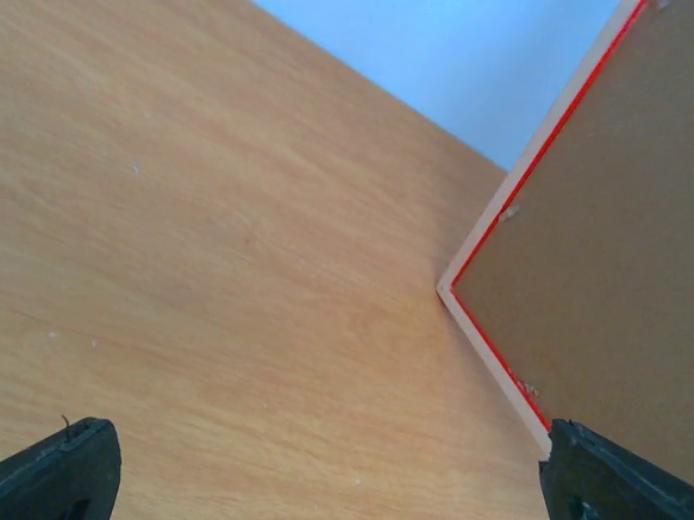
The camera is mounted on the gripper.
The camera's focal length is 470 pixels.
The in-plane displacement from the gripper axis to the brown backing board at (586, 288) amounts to 7 in right and 3 in down.
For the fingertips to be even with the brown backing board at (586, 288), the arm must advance 10 in.
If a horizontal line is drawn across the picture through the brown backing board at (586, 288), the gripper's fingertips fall below it.
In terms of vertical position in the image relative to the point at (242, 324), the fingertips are further down.
